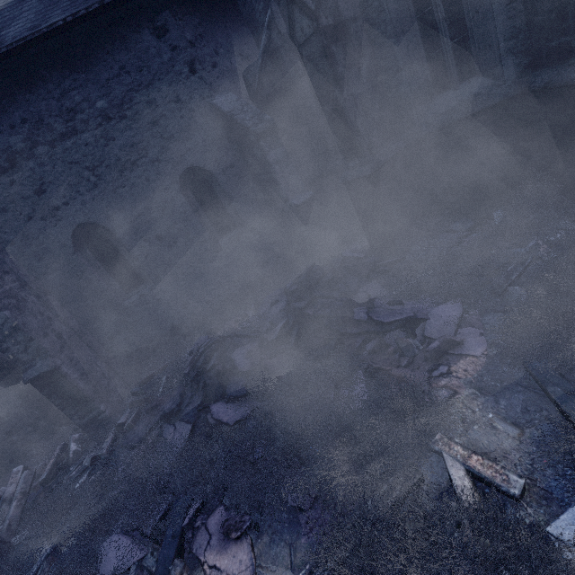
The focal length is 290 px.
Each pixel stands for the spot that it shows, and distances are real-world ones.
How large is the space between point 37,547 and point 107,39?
9.38 metres

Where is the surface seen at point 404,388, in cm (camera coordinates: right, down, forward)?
(152, 131, 372)

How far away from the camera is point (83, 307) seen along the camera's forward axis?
24.0 feet

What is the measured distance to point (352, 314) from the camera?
5012 mm

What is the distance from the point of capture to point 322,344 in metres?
4.95

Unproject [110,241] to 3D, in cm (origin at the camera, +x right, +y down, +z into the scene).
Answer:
(-449, -117, 728)

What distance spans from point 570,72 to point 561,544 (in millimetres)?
5445

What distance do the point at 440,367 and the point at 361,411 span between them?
1178 mm

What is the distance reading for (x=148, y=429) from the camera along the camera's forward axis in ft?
17.5

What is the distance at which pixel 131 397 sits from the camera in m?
7.04

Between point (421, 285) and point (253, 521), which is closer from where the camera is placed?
point (253, 521)

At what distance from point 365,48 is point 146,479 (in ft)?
26.1

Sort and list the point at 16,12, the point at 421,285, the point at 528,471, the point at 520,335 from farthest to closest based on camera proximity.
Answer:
1. the point at 16,12
2. the point at 421,285
3. the point at 520,335
4. the point at 528,471

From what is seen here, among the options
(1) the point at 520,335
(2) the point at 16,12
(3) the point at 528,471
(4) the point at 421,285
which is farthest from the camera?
(2) the point at 16,12

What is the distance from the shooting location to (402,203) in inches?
236

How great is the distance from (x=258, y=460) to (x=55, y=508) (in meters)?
3.90

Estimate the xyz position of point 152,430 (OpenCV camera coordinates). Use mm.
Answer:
(-2519, 2669, 5355)

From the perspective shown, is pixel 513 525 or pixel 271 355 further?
pixel 271 355

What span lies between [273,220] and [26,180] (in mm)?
5670

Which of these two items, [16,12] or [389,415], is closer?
[389,415]

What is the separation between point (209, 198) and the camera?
7.72m

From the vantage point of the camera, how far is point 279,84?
24.1 feet

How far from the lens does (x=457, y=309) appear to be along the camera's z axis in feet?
14.2
